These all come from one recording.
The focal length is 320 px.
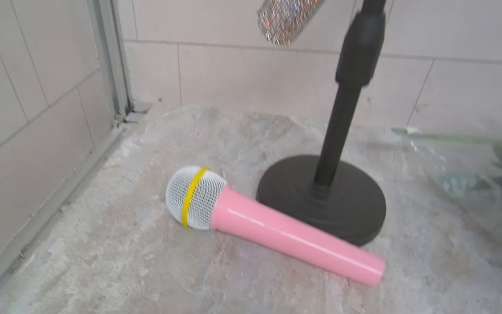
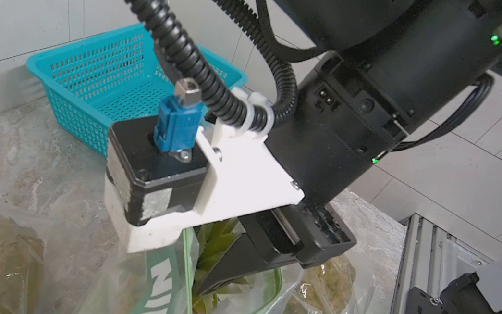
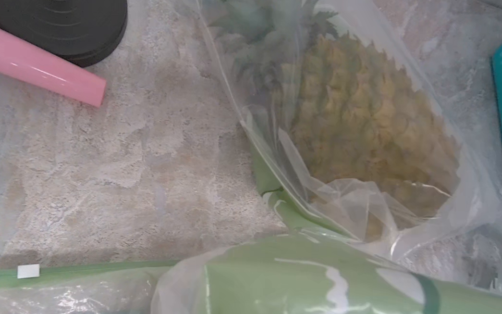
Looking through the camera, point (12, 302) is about 18.0cm away.
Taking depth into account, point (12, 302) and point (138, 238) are 9.6cm apart.
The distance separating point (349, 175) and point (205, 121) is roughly 13.3cm.
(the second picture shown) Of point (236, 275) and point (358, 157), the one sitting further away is point (236, 275).
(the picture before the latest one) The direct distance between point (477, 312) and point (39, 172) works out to 61.3cm.
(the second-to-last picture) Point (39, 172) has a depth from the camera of 44.3cm.
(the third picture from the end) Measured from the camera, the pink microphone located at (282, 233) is 25.1cm away.
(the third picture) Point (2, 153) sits 21.1cm from the camera.
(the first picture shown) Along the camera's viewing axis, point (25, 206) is 31.1cm out.
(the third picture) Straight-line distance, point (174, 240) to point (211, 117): 11.0cm.
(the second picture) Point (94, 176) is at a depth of 48.0cm.
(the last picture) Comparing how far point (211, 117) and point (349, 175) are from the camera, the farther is point (211, 117).
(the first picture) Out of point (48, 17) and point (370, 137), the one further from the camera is point (370, 137).
